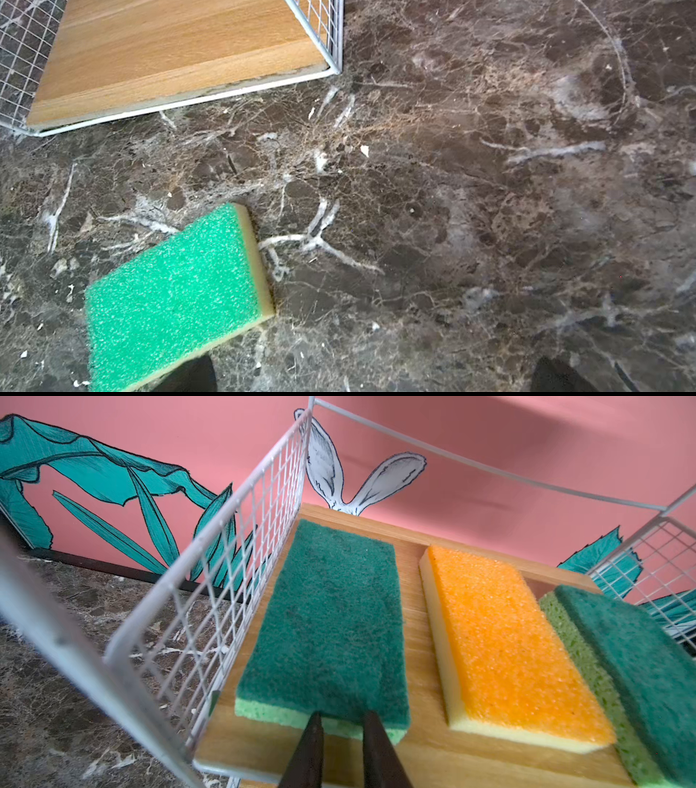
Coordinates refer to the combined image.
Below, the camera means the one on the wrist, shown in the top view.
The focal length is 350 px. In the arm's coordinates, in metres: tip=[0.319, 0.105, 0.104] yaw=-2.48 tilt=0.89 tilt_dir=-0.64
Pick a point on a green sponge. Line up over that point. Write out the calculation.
Green sponge: pixel (176, 300)
Going straight down, the gripper lands at: (424, 355)
Error right in the picture: about -0.143 m
Error up in the picture: about 0.028 m
Picture right, in the arm's axes = (cos(yaw), sin(yaw)) = (cos(-2.48), sin(-2.48)) = (-0.789, -0.614)
Picture up, in the arm's axes = (-sin(yaw), cos(yaw)) = (0.614, -0.789)
Move = error right * picture right + error up * picture up = -0.143 * (-0.789, -0.614) + 0.028 * (0.614, -0.789) = (0.130, 0.066) m
Target = tip + move = (0.319, 0.105) + (0.130, 0.066) = (0.449, 0.171) m
Length of the move = sqrt(0.130^2 + 0.066^2) = 0.146 m
Lined up already (within 0.02 m)? 0.146 >= 0.02, so no
